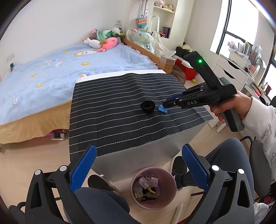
The clip located at x=162, y=108 or the blue cover located at x=60, y=69: which one is nearer the camera?
the clip
The pink trash bin located at x=170, y=179 or point x=152, y=59: which one is nearer the camera?
the pink trash bin located at x=170, y=179
Point x=176, y=85 or point x=159, y=106: which one is nearer the camera?
point x=159, y=106
Point x=218, y=125 or point x=148, y=125: which one is nearer the camera?
point x=148, y=125
Point x=90, y=99 or point x=96, y=65: which one is nearer the camera?
point x=90, y=99
How far apart are the clip located at x=162, y=108 and the pink trash bin located at x=170, y=179 in real space, point to point?
roughly 36.4 cm
